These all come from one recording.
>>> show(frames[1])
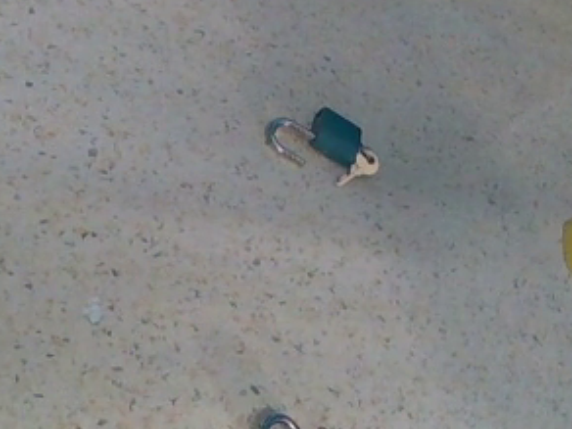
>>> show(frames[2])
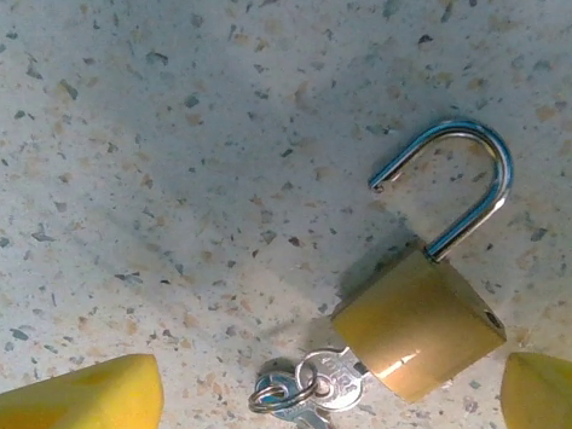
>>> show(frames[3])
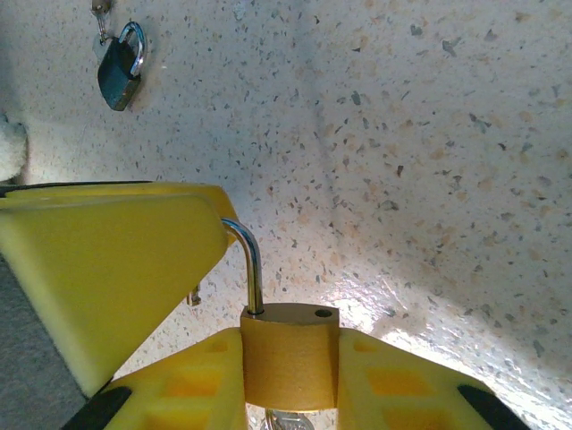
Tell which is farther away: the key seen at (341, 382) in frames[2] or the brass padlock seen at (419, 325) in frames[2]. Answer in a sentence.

The key, it's more distant.

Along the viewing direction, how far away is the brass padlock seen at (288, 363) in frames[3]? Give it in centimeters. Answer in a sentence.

It's about 8.2 cm away.

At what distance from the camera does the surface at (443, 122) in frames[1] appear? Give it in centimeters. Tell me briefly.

Somewhere near 47.4 cm.

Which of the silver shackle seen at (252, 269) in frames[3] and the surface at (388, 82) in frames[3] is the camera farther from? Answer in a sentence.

The surface at (388, 82) in frames[3] is deeper.

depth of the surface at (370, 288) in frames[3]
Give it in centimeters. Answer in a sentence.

The camera is 12.4 cm from the surface at (370, 288) in frames[3].

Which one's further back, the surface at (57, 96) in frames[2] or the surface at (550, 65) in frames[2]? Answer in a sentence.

The surface at (57, 96) in frames[2] is deeper.

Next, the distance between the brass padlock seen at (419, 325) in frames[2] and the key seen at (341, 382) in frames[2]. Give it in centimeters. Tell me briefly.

About 3.2 cm.

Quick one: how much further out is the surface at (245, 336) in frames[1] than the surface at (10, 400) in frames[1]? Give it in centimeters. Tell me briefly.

Something like 6.7 cm.

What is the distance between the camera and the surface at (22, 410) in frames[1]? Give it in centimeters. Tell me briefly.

Depth: 25.1 cm.

